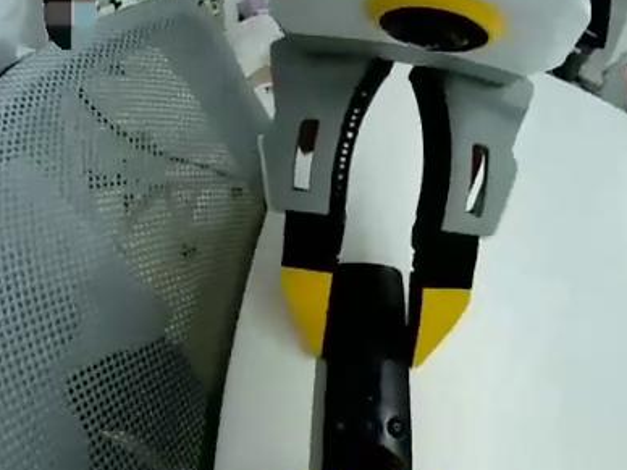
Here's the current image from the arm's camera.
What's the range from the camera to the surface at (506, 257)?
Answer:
19.8 cm
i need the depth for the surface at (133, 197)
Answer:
15.9 cm
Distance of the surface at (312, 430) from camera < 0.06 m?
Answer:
no
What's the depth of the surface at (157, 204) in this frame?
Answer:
17.4 cm
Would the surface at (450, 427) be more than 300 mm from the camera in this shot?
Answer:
no
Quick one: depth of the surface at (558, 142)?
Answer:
32.8 cm
